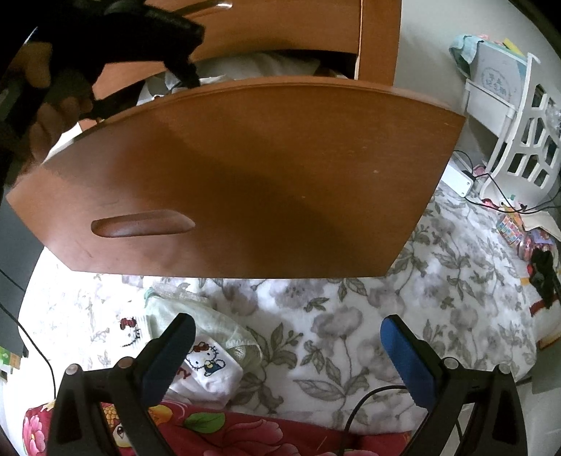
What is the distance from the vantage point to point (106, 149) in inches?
3.33

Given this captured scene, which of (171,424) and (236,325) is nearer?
(171,424)

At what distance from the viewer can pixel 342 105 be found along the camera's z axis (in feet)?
0.245

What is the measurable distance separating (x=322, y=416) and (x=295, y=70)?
0.437 metres

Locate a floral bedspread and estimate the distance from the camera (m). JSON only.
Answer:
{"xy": [354, 320], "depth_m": 0.262}

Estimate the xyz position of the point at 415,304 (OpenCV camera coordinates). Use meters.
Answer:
(0.196, 0.107, 0.266)

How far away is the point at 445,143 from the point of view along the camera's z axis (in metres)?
0.079

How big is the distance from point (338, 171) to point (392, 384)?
26.4 cm

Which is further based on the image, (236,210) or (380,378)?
(380,378)

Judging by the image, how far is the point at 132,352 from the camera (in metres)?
0.166

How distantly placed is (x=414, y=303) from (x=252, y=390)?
0.251 meters

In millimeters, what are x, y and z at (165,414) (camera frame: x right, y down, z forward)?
(-97, 149, 115)

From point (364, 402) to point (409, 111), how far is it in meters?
0.282

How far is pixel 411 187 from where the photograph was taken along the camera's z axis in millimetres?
101

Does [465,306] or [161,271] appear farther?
[465,306]

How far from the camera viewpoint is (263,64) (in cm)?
25.2

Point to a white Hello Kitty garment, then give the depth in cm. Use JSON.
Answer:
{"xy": [210, 368], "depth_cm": 17.6}

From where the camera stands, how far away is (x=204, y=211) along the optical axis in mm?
121

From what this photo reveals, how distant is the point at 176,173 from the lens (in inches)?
3.96

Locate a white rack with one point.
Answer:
(528, 121)

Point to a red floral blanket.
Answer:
(228, 440)
